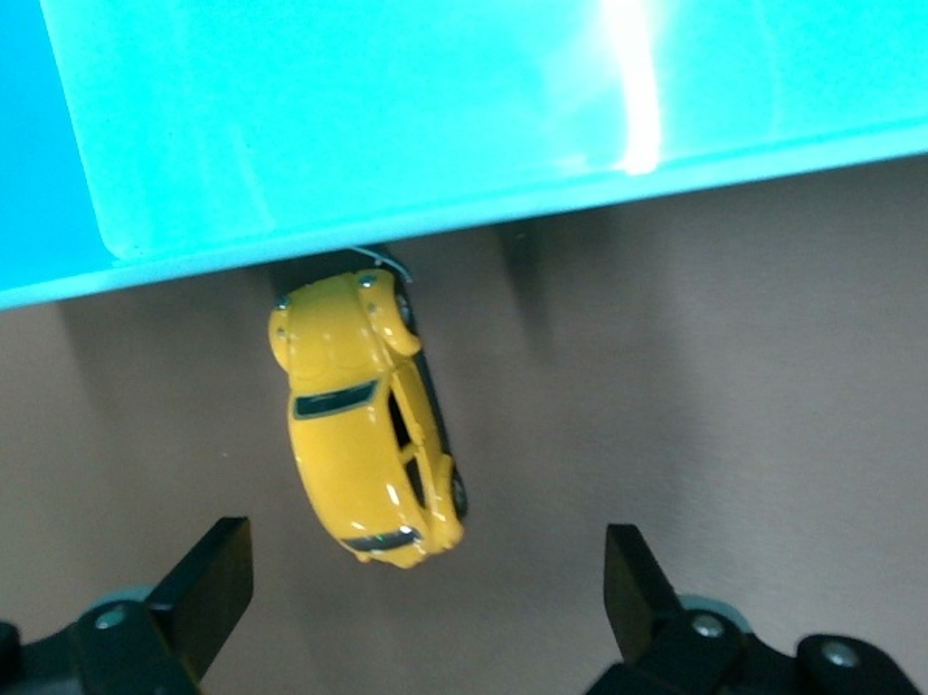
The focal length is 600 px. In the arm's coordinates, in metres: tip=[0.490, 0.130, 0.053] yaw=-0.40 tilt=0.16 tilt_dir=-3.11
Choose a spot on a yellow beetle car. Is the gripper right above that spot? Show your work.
Yellow beetle car: pixel (380, 478)
Spot straight below the gripper: (459, 481)
Gap right in the image ~ -0.022 m
Gap up in the image ~ 0.010 m
Image right, in the arm's axes = (cos(yaw), sin(yaw)) = (cos(-0.40), sin(-0.40)) = (0.921, -0.389)
Image up, in the arm's axes = (-sin(yaw), cos(yaw)) = (0.389, 0.921)
Move = gap right * image right + gap up * image up = -0.022 * (0.921, -0.389) + 0.010 * (0.389, 0.921) = (-0.016, 0.018) m
Goal = tip + move = (0.490, 0.130) + (-0.016, 0.018) = (0.474, 0.148) m
Length of the move = sqrt((-0.016)**2 + 0.018**2) = 0.024 m
Lined up (within 0.02 m)? 0.024 >= 0.02, so no
